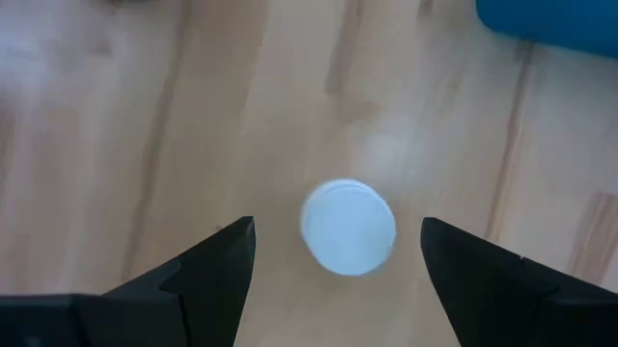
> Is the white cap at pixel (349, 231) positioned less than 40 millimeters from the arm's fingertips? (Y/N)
Y
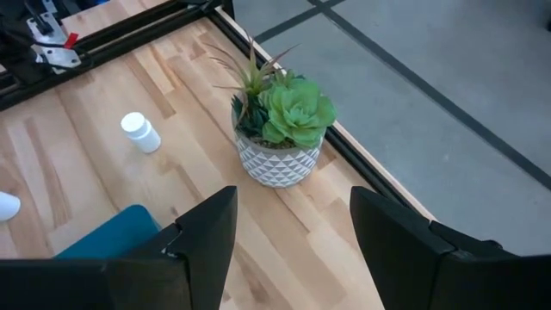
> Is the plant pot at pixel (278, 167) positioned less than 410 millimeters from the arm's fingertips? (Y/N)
Y
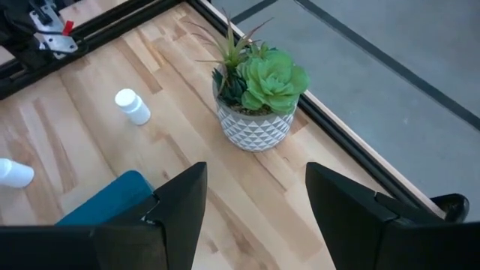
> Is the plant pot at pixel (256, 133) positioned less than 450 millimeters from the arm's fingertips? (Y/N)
Y
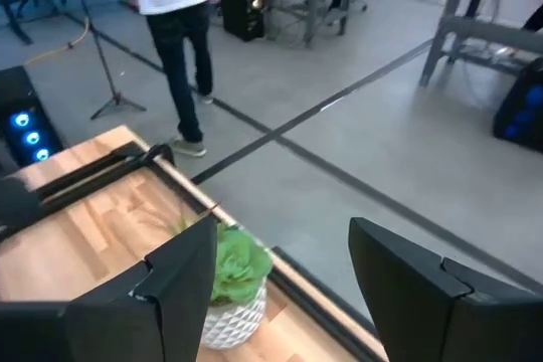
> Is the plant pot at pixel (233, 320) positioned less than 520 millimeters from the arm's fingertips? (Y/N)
Y
